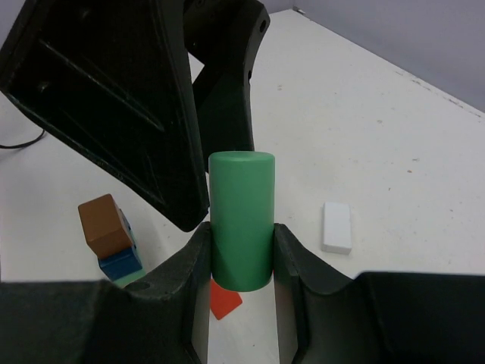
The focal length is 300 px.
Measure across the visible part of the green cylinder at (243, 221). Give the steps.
True size: about 2.7 cm
Edges: (211, 221), (273, 221)
Size in the image = 273 - 211 = 62 px
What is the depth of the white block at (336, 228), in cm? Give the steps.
True size: about 3.1 cm
Edges: (323, 228), (350, 228)
Size in the image = 350 - 323 = 27 px
Distance = focal length * true size / size in the image = 300 * 3.1 / 27 = 34.4 cm
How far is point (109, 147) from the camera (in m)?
0.110
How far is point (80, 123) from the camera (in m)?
0.109
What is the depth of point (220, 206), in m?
0.121
